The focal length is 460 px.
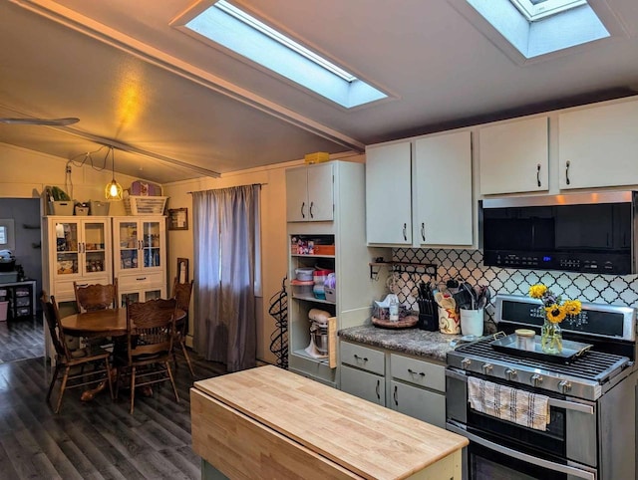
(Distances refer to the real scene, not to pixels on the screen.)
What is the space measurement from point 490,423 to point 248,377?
49.0 inches

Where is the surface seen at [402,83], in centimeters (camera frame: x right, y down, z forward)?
(47, -89, 258)

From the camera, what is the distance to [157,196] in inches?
250

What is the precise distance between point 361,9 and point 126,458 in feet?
10.6

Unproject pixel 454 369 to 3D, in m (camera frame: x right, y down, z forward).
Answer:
(0.74, 0.71, 2.49)

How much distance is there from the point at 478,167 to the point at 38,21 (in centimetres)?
263

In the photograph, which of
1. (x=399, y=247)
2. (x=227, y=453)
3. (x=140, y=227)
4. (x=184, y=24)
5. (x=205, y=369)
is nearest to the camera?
(x=227, y=453)

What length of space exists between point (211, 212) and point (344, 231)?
2.61 metres

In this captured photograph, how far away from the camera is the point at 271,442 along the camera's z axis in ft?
5.48

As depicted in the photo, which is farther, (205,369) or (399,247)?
(205,369)

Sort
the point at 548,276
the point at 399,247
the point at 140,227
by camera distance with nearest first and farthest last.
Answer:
the point at 548,276, the point at 399,247, the point at 140,227

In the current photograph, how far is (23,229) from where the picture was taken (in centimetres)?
902

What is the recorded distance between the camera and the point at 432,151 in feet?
9.64

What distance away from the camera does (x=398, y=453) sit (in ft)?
4.71

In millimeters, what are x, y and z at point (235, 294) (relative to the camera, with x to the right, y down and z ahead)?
(-914, 596, 5020)

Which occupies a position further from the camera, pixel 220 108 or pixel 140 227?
pixel 140 227

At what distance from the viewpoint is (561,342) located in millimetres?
2387

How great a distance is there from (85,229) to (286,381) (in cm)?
466

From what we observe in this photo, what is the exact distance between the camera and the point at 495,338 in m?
2.75

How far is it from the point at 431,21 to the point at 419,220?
1319mm

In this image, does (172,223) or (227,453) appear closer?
(227,453)

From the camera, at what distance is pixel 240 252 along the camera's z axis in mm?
4988

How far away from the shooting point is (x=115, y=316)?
4.66 m
